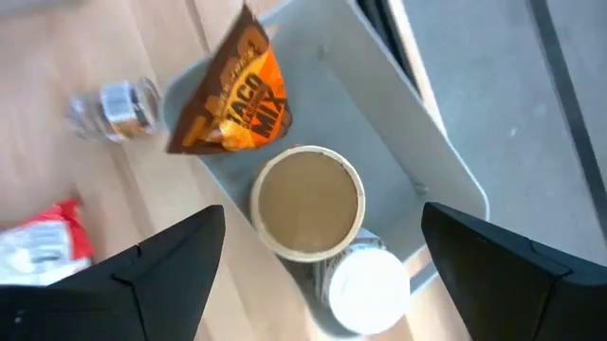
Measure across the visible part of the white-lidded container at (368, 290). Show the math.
Physical size ≈ 4.5 cm
Edges: (331, 311), (398, 260)
Size in the image = √((398 - 331)² + (311 - 260)²) = 84 px
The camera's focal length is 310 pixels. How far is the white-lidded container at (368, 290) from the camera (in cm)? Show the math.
Distance = focal length · physical size / size in the image = 310 · 4.5 / 84 = 16.6 cm
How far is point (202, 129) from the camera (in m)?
0.162
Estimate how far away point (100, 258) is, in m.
0.249
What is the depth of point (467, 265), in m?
0.091
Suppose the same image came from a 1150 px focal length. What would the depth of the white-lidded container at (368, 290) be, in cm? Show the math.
Distance = focal length · physical size / size in the image = 1150 · 4.5 / 84 = 61.6 cm
